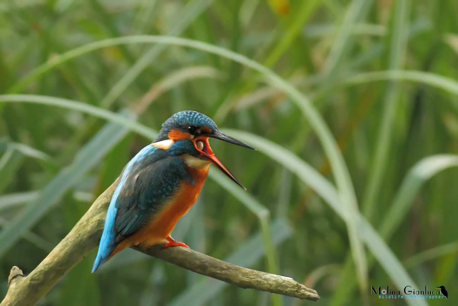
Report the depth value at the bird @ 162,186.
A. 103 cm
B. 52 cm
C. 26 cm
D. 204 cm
B. 52 cm
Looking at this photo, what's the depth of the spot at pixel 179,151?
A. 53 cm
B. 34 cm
A. 53 cm
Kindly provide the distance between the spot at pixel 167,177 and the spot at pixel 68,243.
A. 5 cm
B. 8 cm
B. 8 cm
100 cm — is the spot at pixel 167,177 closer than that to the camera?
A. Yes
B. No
A. Yes
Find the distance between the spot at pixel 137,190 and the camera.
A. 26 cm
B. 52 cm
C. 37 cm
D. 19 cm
B. 52 cm
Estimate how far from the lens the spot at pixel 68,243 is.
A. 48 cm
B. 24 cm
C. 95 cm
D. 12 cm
A. 48 cm
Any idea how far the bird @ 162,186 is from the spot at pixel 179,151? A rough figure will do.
3 cm
